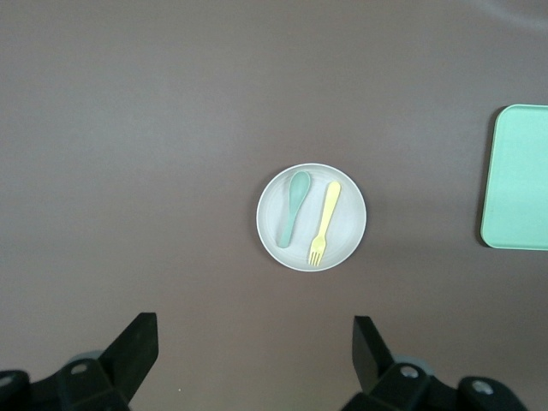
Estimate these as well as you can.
Looking through the camera, the spoon at (294, 208) is about six hundred eleven millimetres away.
Taking depth into account, the fork at (324, 223) and the spoon at (294, 208) are sixty-three millimetres apart.
The plate at (352, 215) is at a depth of six hundred twenty-one millimetres.
The 3D distance between the point at (236, 217) and the plate at (352, 215) comes to two hundred seventeen millimetres.
The distance of the point at (491, 377) from the point at (170, 181) is about seven hundred forty-four millimetres.
The actual distance between the point at (111, 338) and the point at (444, 67) is close to eight hundred fourteen millimetres.
In this image, the depth of the point at (394, 333) is roughly six hundred fifty-five millimetres.
